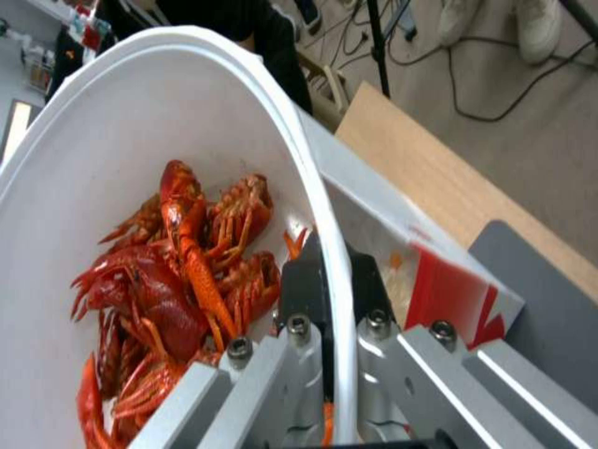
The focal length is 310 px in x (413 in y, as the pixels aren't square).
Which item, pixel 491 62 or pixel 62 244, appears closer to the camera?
pixel 62 244

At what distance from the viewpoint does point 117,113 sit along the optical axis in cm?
18.8

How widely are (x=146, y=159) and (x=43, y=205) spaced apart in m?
0.069

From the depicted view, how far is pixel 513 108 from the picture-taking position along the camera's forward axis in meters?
1.083

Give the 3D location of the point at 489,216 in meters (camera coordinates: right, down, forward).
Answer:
(0.247, -0.010, 0.394)

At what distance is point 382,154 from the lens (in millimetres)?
503

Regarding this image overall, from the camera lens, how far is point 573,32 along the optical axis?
3.311 feet

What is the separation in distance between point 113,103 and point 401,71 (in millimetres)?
1454

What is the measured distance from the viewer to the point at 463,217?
1.356ft

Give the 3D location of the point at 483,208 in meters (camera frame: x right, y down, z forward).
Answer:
(0.243, -0.018, 0.399)

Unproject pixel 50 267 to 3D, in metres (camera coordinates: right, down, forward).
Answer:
(-0.172, 0.021, 0.206)

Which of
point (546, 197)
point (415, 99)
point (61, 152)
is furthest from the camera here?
point (415, 99)

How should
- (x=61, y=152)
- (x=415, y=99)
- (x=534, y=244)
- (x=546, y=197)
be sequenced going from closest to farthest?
(x=61, y=152) → (x=534, y=244) → (x=546, y=197) → (x=415, y=99)

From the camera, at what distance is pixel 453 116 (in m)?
1.222

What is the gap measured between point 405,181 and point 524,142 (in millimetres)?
854

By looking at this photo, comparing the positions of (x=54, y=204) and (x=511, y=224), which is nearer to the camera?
(x=54, y=204)

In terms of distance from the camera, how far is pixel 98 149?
0.199 m

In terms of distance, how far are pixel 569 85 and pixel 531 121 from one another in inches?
4.91

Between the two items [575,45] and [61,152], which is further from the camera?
[575,45]

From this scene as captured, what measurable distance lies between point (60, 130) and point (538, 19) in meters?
1.334

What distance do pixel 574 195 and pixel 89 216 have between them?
1.231 metres

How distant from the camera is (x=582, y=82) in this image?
0.965 metres

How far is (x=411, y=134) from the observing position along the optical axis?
47.4 cm
